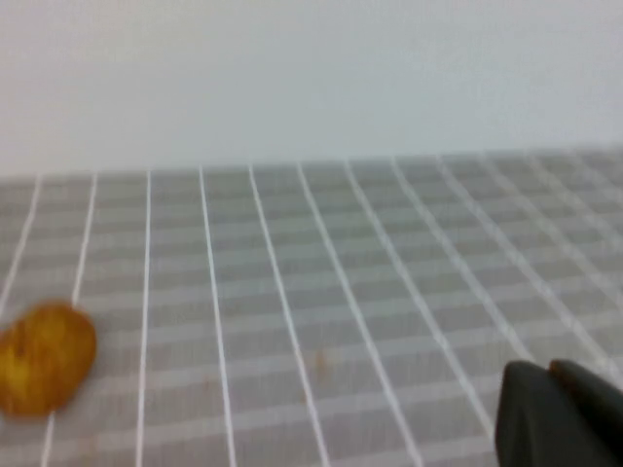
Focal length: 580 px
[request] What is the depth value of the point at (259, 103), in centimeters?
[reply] 57.8 cm
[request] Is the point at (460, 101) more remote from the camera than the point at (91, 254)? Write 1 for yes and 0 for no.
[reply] 1
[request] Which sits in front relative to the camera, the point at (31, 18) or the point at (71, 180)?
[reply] The point at (31, 18)
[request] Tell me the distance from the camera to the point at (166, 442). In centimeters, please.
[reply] 36.1 cm
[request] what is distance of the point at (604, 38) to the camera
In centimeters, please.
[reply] 61.8 cm
